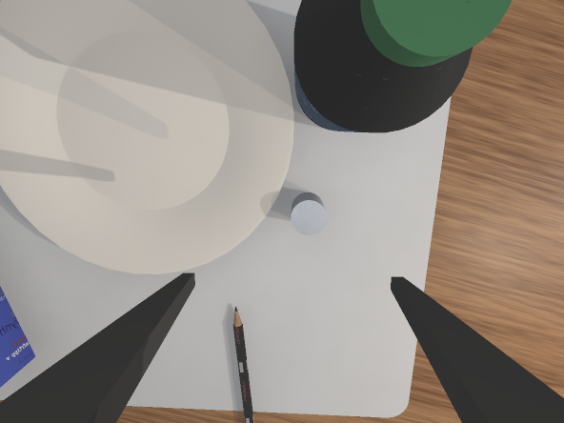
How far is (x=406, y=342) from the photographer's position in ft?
0.934

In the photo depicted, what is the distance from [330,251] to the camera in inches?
10.62

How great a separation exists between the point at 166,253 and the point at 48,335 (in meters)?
0.135

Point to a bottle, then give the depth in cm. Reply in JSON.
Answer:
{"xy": [401, 36], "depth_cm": 7.6}

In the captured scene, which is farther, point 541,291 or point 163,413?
point 163,413

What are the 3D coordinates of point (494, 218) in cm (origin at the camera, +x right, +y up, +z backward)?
(15.8, -0.5, -25.9)

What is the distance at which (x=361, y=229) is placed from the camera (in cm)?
26.5

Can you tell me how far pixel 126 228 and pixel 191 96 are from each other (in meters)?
0.106

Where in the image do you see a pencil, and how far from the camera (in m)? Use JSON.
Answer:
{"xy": [244, 378], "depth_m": 0.290}

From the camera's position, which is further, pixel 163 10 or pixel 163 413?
pixel 163 413

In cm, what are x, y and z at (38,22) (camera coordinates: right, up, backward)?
(-15.5, 12.0, -23.0)

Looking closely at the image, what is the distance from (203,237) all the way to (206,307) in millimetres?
64

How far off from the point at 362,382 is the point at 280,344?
0.254 ft

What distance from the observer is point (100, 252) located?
260 mm

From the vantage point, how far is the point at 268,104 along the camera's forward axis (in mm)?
234

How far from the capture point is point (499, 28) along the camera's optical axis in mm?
231

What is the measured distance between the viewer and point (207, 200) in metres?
0.258

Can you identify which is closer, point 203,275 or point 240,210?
point 240,210

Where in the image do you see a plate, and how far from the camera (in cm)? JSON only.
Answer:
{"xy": [136, 120], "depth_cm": 25.0}

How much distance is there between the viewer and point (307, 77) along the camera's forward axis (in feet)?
0.408

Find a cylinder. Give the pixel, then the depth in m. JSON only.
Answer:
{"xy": [308, 213], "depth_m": 0.233}
